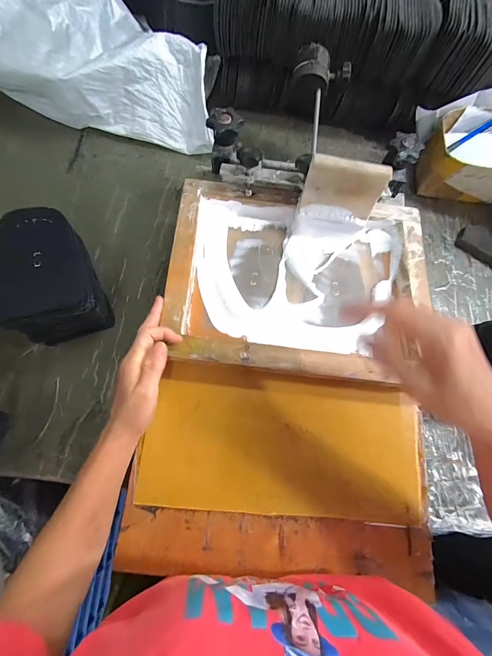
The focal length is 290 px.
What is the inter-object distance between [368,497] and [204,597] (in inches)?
9.10

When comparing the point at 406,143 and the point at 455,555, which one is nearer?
the point at 406,143

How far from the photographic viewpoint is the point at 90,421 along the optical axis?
15.89 inches

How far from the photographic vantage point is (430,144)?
1.693ft

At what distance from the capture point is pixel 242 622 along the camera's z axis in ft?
0.644

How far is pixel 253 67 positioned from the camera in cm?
52.9

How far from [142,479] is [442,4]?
2.587 ft

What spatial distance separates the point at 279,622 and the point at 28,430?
0.371 metres

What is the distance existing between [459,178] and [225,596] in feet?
2.143

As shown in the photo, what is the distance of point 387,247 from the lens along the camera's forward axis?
450 millimetres

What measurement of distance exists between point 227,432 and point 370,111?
2.083 feet

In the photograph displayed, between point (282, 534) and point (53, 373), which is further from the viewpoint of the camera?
point (53, 373)

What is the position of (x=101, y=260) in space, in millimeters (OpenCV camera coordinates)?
(-237, -111, 480)

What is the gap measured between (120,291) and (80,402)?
0.578 feet

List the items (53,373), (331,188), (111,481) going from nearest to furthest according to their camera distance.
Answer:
(111,481)
(331,188)
(53,373)

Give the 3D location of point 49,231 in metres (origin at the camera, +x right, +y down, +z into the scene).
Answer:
(-0.239, -0.118, 0.358)

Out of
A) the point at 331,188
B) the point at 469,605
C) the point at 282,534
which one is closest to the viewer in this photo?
the point at 282,534

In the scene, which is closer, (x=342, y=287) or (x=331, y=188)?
(x=331, y=188)

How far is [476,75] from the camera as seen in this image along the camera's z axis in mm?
473

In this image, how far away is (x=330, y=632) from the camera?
20.0cm

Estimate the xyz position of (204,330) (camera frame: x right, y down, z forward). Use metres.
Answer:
(-0.055, 0.003, 0.391)

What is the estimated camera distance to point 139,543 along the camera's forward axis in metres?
0.328

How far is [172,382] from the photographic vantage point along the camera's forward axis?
380mm
